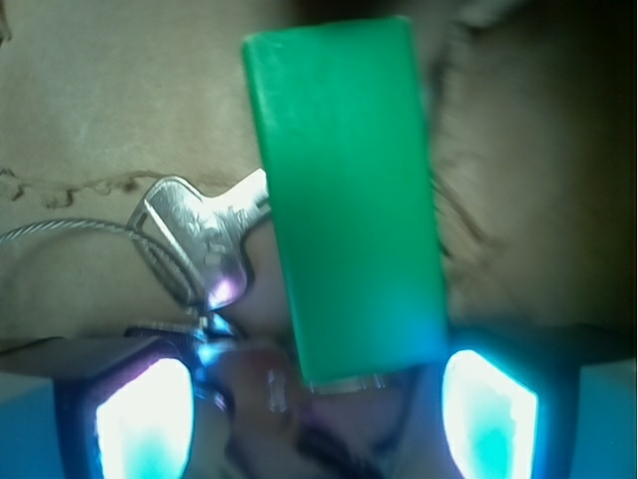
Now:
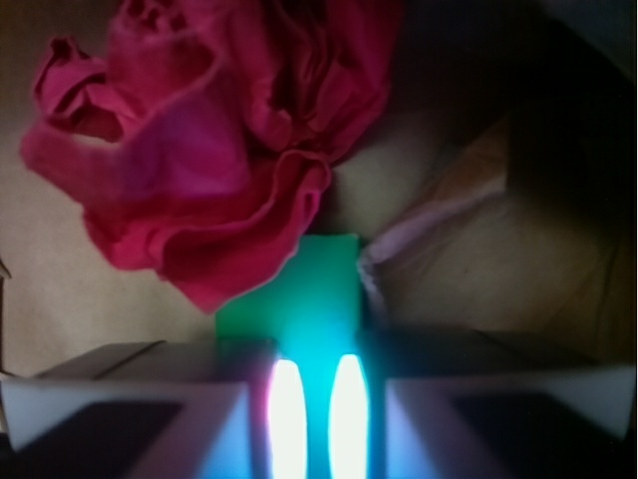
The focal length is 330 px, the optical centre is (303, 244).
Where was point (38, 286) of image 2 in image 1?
[41, 48]
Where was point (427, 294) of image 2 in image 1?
[491, 110]
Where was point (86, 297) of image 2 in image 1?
[102, 63]
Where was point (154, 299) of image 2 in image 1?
[190, 73]
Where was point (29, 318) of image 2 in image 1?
[20, 87]
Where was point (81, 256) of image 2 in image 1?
[105, 15]
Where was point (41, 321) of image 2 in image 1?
[36, 91]
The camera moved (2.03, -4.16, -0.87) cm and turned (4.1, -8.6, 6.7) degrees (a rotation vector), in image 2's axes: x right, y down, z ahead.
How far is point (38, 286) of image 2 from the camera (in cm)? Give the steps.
Match in image 1: (41, 48)
Lens distortion: too large to triangulate
Depth by eye ≈ 8.2 cm
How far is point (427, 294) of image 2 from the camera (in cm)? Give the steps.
Match in image 1: (491, 110)
Lens distortion: too large to triangulate
Depth by eye ≈ 7.5 cm
